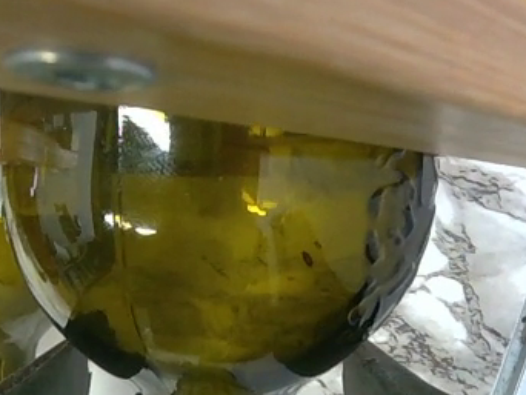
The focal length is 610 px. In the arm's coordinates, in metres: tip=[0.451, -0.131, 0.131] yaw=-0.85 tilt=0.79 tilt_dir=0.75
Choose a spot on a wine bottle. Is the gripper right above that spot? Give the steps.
Wine bottle: pixel (217, 260)
Where the gripper would land: (213, 352)
Offset right in the image ≈ 0.006 m
Offset up in the image ≈ 0.027 m
Image right, in the arm's axes = (cos(yaw), sin(yaw)) = (cos(-0.85), sin(-0.85)) = (0.660, -0.751)
Image up, in the arm's axes = (-sin(yaw), cos(yaw)) = (0.751, 0.660)
Move = offset right × image right + offset up × image up = 0.006 × (0.660, -0.751) + 0.027 × (0.751, 0.660) = (0.024, 0.013) m
New position = tip + move = (0.451, -0.131) + (0.024, 0.013) = (0.475, -0.118) m
Distance to move = √(0.024² + 0.013²) = 0.027 m
Lined up (within 0.02 m)? 0.027 ≥ 0.02, so no
